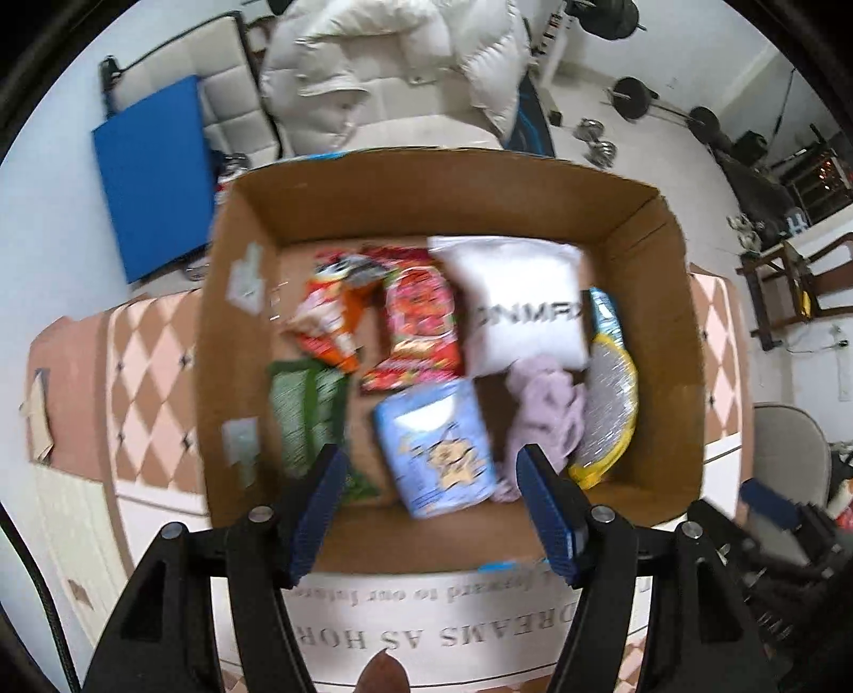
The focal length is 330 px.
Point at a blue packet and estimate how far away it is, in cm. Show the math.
Location: (433, 438)
Endpoints: (387, 462), (487, 433)
Size in the image = sqrt((487 - 387)^2 + (462 - 433)^2) = 104 px
Real size ≈ 7.3 cm
Depth = focal length * real size / size in the image = 330 * 7.3 / 104 = 23.2 cm
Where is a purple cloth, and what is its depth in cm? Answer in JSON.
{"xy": [549, 419], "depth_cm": 20.8}
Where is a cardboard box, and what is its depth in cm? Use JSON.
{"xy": [407, 195], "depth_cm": 22.1}
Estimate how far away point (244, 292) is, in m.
0.208
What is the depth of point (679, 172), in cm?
121.9
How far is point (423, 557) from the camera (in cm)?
15.8
